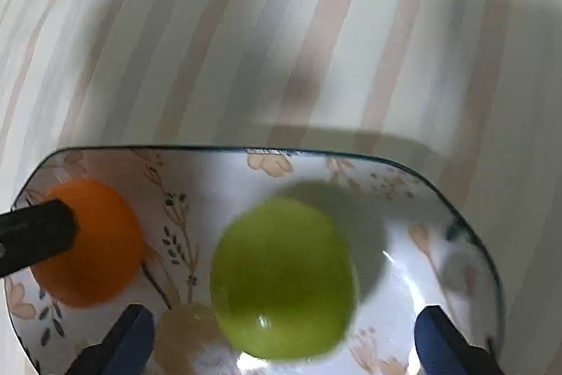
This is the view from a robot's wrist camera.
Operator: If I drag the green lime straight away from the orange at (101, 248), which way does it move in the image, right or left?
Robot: Right.
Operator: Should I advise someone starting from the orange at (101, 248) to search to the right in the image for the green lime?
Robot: Yes.
